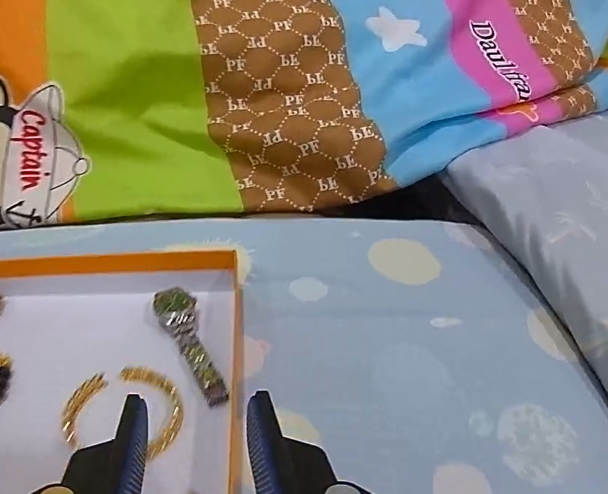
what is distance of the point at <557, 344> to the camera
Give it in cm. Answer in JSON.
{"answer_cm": 25.8}
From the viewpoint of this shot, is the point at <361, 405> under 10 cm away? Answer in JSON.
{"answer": false}
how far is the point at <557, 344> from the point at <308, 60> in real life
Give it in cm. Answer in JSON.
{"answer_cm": 32.1}
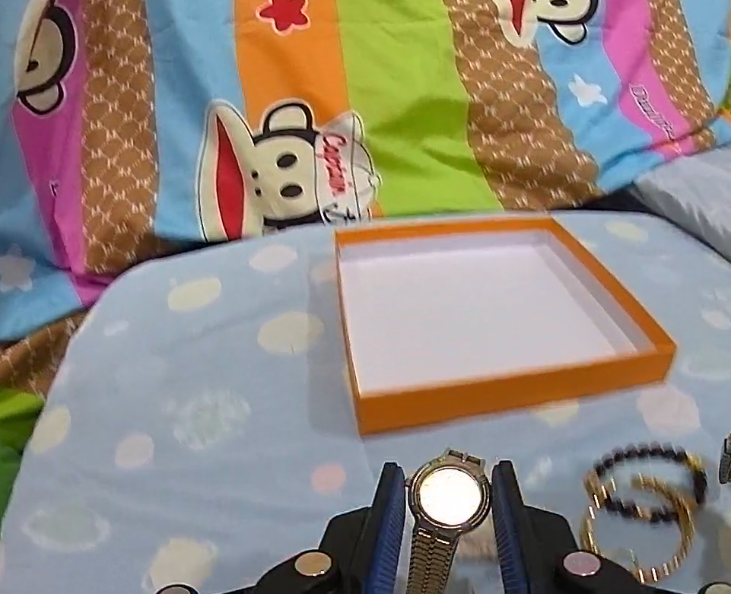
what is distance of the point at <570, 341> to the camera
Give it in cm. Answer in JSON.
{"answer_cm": 30.8}
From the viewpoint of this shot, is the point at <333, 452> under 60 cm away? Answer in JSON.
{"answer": true}
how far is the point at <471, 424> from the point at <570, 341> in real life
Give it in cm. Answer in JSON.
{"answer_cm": 11.0}
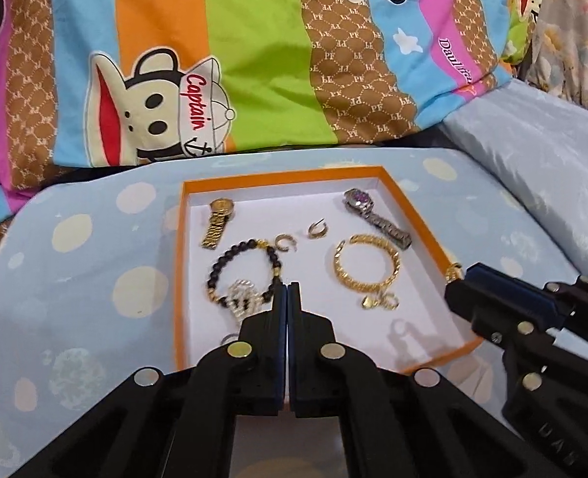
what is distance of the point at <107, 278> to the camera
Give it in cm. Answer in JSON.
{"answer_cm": 22.0}
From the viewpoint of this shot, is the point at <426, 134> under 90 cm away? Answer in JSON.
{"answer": true}
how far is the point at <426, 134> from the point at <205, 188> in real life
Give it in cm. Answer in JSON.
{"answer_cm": 36.2}
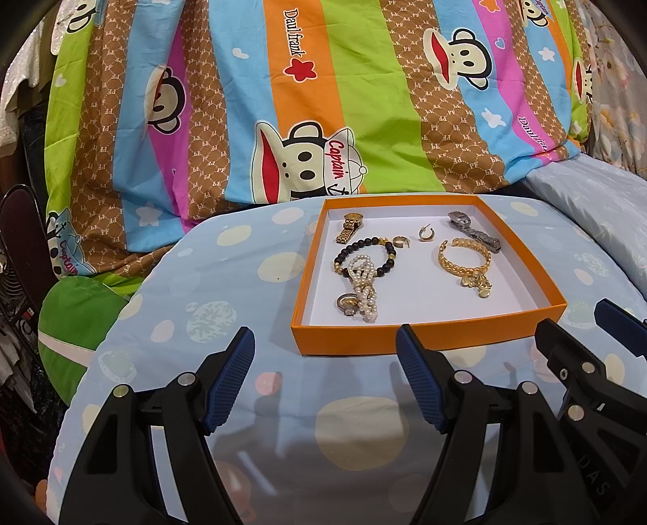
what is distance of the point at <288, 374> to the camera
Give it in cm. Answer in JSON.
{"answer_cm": 15.6}
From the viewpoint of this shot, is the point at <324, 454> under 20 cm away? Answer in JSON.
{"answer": true}
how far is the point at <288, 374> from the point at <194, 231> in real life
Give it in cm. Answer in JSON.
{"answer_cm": 31.7}
